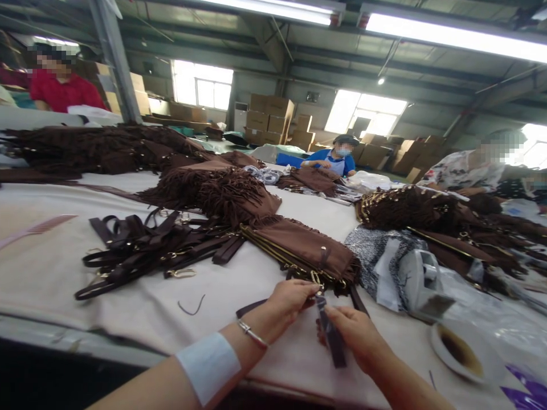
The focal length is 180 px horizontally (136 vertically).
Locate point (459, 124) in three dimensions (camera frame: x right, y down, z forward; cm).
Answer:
(660.0, -382.1, 536.6)

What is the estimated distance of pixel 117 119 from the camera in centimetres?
163.9

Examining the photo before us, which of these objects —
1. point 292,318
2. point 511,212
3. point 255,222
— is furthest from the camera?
point 511,212

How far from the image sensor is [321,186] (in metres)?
1.10

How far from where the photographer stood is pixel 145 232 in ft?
1.79

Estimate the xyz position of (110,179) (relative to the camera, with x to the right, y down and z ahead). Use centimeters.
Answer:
(-72.5, -15.2, 91.5)

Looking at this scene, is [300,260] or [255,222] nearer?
[300,260]

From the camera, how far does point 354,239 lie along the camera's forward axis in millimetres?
640

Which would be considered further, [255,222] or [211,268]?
[255,222]

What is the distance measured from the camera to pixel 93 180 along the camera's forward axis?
2.900 ft

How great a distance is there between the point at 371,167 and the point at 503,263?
7.23m

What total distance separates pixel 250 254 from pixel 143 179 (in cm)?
79.3

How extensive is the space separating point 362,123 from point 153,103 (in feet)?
26.04

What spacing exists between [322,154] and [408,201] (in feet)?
4.05

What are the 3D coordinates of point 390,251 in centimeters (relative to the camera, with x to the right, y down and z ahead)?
(39.3, 20.6, 53.9)

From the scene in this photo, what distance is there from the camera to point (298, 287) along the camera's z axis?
347mm

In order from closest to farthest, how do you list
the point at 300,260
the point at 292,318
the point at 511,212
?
1. the point at 292,318
2. the point at 300,260
3. the point at 511,212

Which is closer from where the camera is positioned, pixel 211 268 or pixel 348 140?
pixel 211 268

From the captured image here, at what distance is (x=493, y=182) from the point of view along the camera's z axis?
1283 mm

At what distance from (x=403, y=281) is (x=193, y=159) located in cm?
129.6

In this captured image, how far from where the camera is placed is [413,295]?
39.0cm

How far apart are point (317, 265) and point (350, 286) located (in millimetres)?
122

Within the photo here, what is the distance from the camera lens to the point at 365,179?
134.3cm
